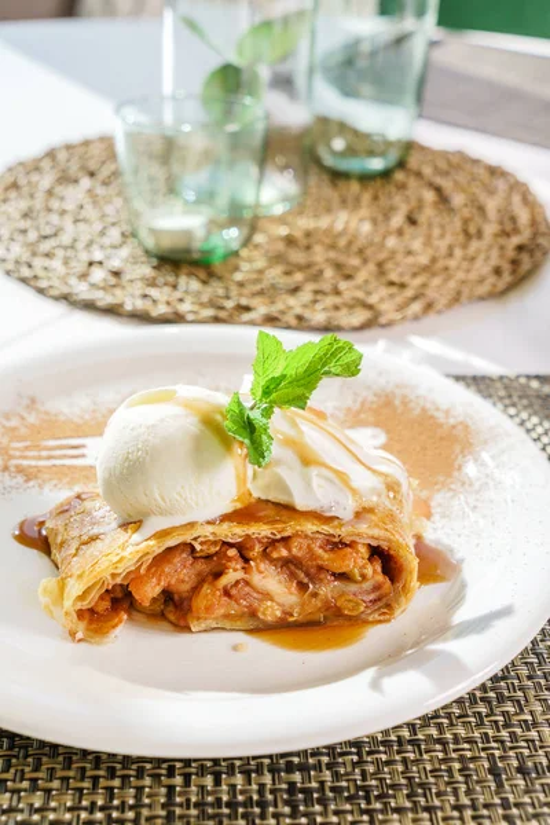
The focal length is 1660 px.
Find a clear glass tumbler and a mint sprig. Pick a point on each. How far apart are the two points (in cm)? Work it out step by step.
Clear glass tumbler: at (191, 173), depth ≈ 94.6 cm
Mint sprig: at (285, 385), depth ≈ 61.7 cm
Difference in the image plane ≈ 13.6 cm
Depth difference = 94.6 − 61.7 = 32.9 cm
Distance = √(difference in the image plane² + depth difference²) = √(13.6² + 32.9²) = 35.6 cm
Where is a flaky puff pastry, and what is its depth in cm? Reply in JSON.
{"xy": [268, 523], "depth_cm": 60.2}
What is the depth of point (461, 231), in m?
0.990
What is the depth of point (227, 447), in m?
0.605
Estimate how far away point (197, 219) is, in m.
0.936
